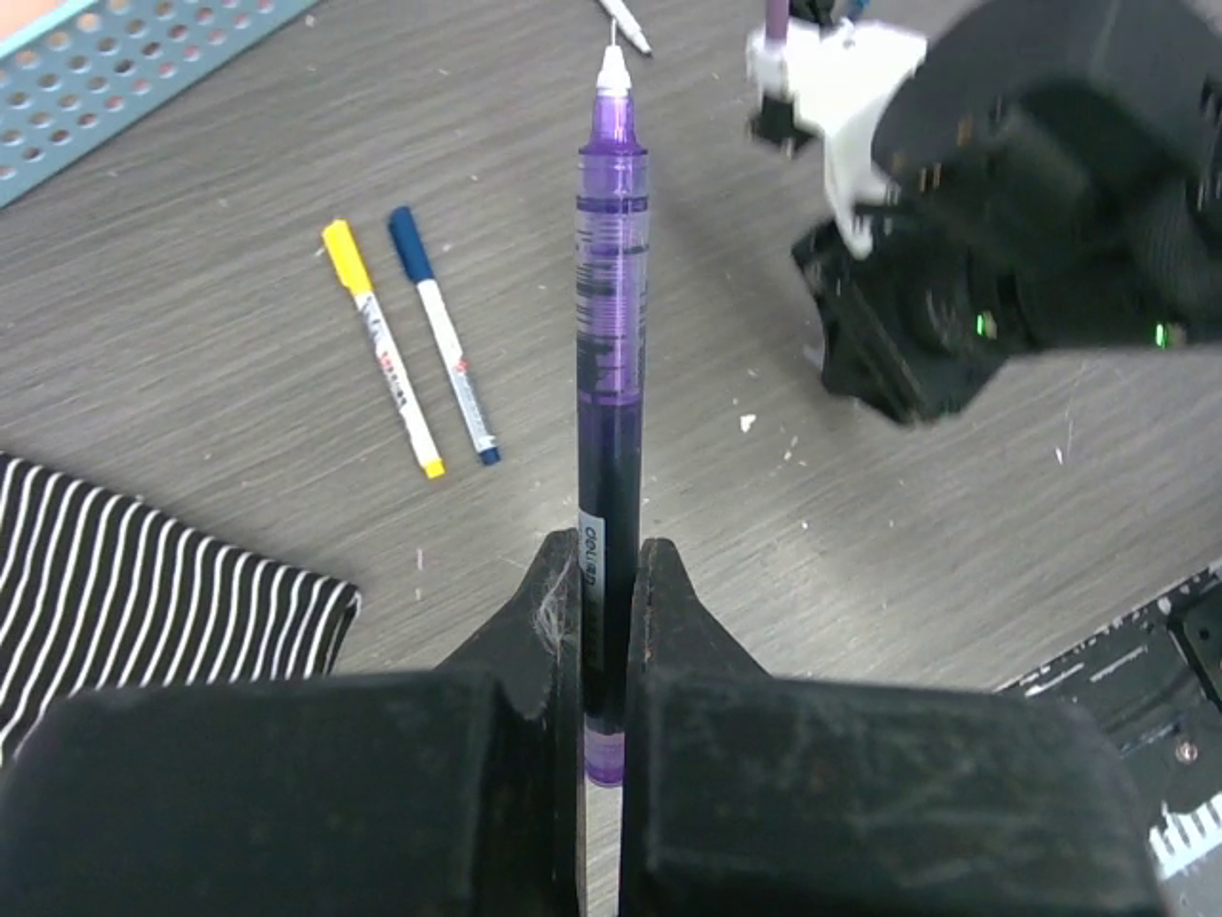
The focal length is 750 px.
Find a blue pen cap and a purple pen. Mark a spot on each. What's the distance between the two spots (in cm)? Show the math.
Blue pen cap: pixel (405, 237), depth ≈ 38.3 cm
Purple pen: pixel (613, 195), depth ≈ 9.4 cm
Offset across the image ≈ 13.4 cm
Depth offset = 38.3 - 9.4 = 28.9 cm
Total distance = √(offset across the image² + depth offset²) = √(13.4² + 28.9²) = 31.9 cm
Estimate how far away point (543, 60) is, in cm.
41.4
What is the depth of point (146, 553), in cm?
34.4
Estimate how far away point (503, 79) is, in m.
0.41
